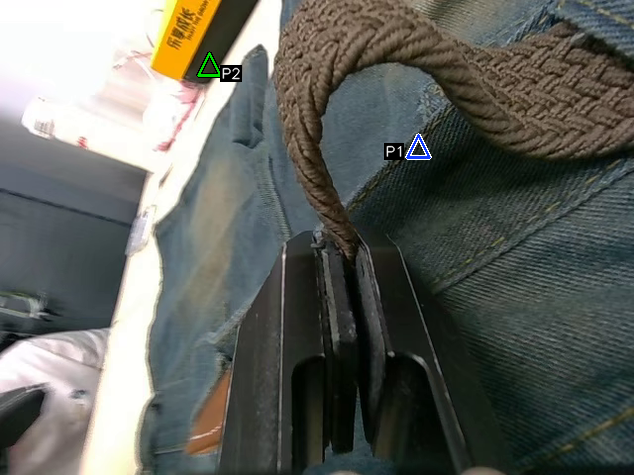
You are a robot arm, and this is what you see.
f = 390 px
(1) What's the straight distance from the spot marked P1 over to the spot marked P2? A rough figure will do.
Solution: 50 centimeters
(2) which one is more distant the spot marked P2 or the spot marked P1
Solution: the spot marked P2
